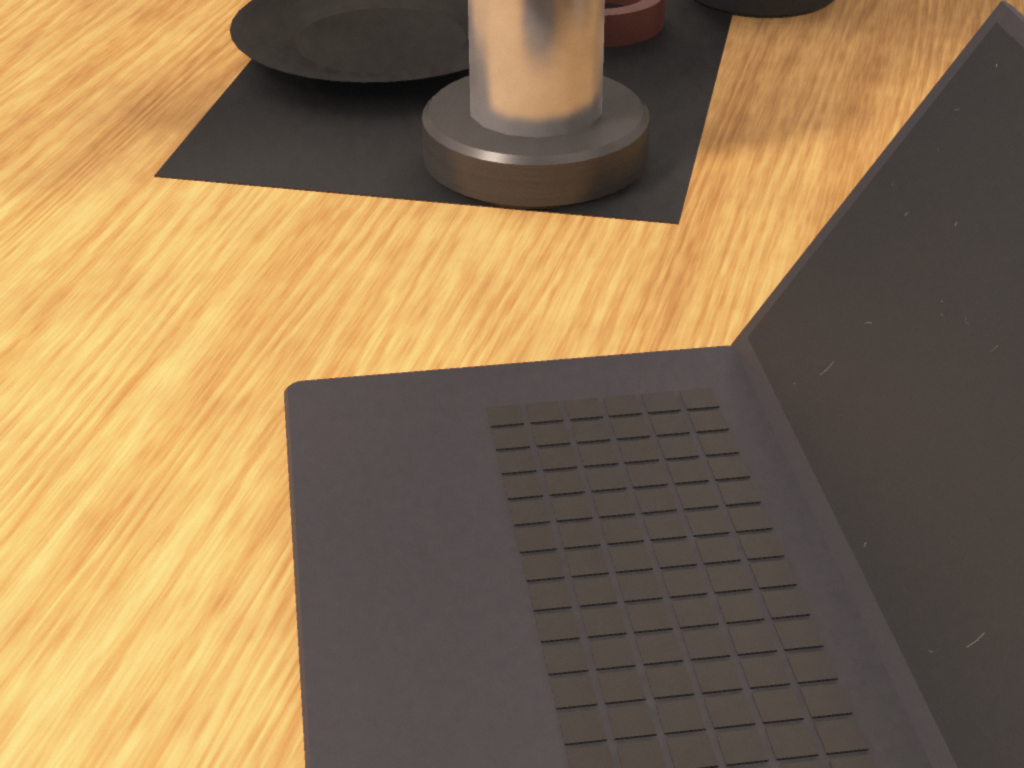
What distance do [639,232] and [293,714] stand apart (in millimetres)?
423

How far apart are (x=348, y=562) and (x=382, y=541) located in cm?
2.0

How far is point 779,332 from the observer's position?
2.741ft

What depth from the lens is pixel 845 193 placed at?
1.034 m

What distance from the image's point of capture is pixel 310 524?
0.749 metres

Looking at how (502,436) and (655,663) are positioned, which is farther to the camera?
(502,436)

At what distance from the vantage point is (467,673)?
670mm

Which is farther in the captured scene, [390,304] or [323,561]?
[390,304]

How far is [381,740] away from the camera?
64.0cm

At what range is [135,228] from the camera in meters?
1.002

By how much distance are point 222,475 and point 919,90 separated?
59.9 cm

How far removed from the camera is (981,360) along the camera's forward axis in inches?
27.38

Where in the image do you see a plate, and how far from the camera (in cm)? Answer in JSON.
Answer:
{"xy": [355, 38], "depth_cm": 122.9}

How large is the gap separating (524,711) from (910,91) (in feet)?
2.155

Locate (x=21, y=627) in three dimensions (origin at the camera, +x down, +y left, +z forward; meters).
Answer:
(0.101, 0.204, 0.711)

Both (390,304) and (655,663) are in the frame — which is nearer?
(655,663)

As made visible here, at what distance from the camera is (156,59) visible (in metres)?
1.212

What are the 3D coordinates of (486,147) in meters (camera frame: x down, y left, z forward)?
(-0.139, 0.015, 1.008)
